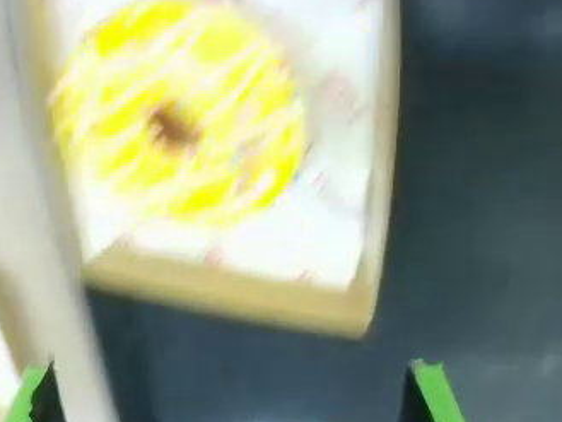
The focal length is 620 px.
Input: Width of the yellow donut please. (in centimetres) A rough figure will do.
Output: roughly 9 cm
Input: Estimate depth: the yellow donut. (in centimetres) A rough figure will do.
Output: roughly 21 cm
